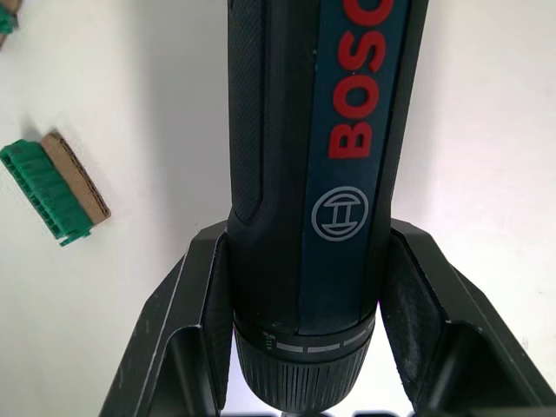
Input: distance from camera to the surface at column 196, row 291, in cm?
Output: 6.4
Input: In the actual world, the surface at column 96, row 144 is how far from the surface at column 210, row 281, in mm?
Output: 135
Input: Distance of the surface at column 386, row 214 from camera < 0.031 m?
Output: No.
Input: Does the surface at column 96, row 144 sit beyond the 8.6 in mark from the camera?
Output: No.
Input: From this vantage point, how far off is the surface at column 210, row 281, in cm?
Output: 6.6
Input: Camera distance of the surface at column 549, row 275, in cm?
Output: 12.7
